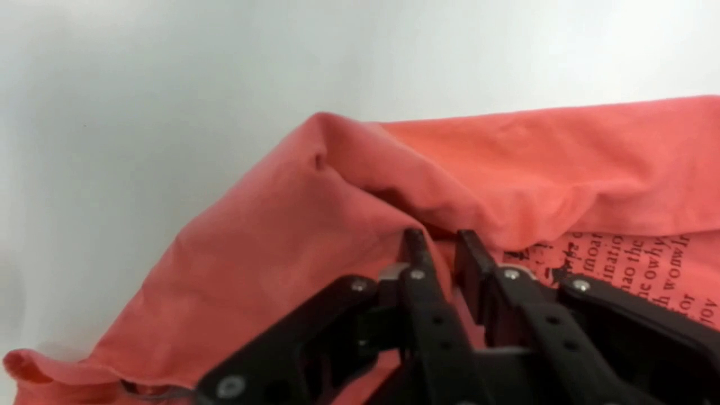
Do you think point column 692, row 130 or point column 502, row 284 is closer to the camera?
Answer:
point column 502, row 284
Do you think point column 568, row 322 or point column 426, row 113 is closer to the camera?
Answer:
point column 568, row 322
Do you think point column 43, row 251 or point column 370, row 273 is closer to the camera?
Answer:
point column 370, row 273
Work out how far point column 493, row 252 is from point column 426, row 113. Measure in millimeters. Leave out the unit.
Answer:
81
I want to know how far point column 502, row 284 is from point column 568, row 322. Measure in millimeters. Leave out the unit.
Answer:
27
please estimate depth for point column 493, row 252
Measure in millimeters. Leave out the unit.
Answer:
193
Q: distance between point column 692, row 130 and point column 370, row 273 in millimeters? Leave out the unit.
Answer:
155
